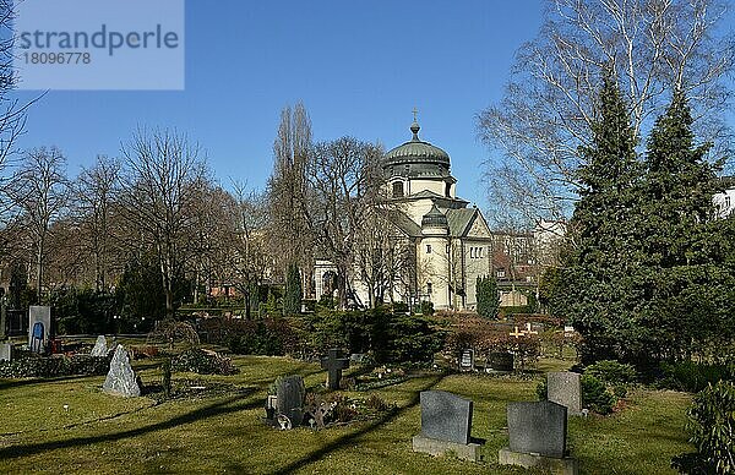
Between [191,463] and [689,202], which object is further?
[689,202]

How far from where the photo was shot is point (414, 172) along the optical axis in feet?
205

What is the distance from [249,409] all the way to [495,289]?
111ft

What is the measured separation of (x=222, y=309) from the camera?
52.5 metres

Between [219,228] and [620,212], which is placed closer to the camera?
[620,212]

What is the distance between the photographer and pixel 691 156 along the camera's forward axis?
677 inches

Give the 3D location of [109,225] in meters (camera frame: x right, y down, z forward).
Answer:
(-15.61, -0.70, 41.06)

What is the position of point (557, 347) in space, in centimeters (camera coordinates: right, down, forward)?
(680, 391, 2422)

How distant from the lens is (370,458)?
30.2 feet

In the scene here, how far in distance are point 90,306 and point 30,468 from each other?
24.1m

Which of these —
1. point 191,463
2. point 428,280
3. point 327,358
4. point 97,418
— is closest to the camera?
point 191,463

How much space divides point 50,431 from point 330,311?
11.4m

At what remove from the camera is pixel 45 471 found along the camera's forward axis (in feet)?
28.1

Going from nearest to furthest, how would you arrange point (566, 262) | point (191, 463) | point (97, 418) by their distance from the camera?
point (191, 463) → point (97, 418) → point (566, 262)

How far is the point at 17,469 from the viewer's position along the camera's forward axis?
8.70 meters

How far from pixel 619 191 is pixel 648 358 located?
4.26 metres

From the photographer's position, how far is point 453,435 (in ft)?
30.3

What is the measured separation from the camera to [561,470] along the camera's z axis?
8250mm

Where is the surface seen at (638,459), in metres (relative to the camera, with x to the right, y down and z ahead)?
(3.68, 3.02, 9.20)

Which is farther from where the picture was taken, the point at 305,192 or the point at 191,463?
the point at 305,192

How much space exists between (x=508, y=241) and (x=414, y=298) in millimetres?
17196

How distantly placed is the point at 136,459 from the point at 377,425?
3.96 meters

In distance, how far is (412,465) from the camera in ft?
29.0
